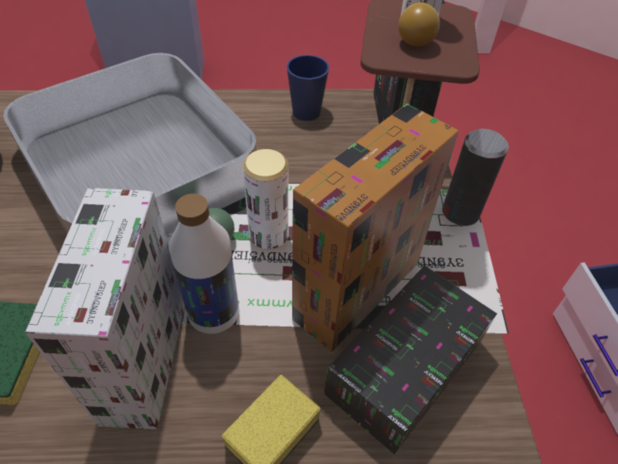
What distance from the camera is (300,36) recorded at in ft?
8.816

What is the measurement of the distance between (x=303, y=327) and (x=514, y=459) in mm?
260

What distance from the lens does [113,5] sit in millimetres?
2110

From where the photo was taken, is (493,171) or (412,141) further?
(493,171)

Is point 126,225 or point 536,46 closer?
point 126,225

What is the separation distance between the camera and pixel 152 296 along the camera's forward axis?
0.508m

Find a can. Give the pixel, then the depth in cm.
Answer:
(474, 176), 66.3 cm

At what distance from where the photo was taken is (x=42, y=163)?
789mm

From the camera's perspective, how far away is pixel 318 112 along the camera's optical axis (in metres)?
0.872

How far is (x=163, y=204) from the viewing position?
672mm

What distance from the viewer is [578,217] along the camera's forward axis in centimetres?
195.0

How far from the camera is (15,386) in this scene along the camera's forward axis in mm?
555

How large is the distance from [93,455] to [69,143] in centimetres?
48.6

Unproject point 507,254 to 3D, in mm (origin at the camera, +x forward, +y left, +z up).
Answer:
(1832, -686, -76)

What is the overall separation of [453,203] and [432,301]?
184mm

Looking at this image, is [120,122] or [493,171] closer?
[493,171]

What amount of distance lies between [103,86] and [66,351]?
0.546 metres

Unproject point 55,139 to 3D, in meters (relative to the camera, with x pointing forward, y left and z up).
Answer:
(0.824, 0.393, 0.143)

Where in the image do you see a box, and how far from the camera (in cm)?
(407, 356), 53.7 cm
